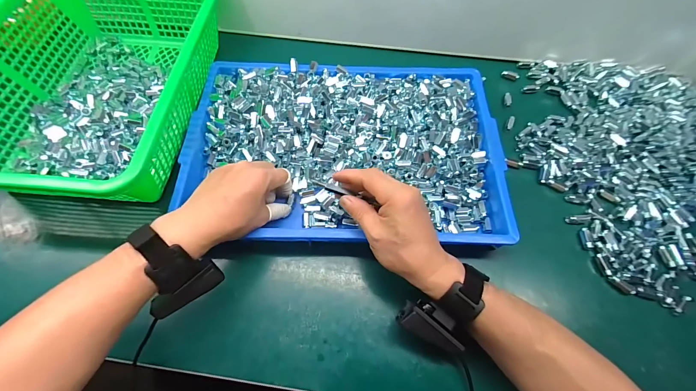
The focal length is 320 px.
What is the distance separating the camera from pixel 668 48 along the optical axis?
53.1 cm

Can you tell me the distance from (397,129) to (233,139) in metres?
0.235

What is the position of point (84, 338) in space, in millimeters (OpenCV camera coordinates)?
(-201, 109, 241)

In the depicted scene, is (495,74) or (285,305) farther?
(495,74)

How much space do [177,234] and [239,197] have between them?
67 mm

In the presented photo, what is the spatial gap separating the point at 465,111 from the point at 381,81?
0.439ft

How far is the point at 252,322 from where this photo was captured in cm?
37.7

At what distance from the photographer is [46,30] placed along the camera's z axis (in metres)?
0.503

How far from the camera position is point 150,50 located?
1.848ft

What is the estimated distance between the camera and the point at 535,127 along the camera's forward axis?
1.644 ft

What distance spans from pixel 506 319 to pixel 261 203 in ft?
0.909

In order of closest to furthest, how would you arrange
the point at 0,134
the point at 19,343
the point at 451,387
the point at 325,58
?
the point at 19,343 < the point at 451,387 < the point at 0,134 < the point at 325,58

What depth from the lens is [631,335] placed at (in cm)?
38.8

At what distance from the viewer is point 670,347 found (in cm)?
37.8

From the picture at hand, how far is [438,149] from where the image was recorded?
1.464 feet

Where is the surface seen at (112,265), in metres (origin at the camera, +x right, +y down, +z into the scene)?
(-0.201, 0.060, 0.271)

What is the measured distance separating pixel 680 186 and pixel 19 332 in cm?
76.7

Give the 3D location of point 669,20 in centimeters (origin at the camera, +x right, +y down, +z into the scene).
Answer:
(51.6, -28.2, 50.9)

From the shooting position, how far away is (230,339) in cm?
36.8

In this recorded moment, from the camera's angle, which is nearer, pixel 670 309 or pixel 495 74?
pixel 670 309

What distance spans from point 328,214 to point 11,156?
463 mm

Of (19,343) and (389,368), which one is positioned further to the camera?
(389,368)

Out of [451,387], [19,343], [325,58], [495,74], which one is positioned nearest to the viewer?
[19,343]
